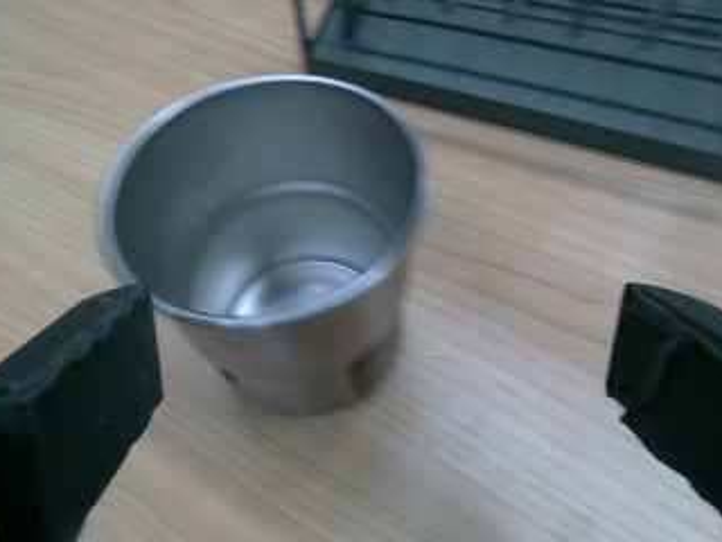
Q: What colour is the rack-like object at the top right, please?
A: Dark grey or black
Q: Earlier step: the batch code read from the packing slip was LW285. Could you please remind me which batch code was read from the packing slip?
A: The batch code was LW285.
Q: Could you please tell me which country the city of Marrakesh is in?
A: Morocco
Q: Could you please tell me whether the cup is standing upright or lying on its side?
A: The cup is standing upright.
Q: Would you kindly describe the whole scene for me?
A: An empty silver metal cup stands on a light wood-grain surface. Part of a dark rack-like object with thin bars is visible at the top right. Two dark gripper fingers reach in from the left and right edges.
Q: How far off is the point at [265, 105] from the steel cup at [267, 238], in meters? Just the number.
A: 0.050
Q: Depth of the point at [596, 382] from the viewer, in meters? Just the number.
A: 0.171
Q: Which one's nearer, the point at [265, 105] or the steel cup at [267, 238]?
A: point at [265, 105]
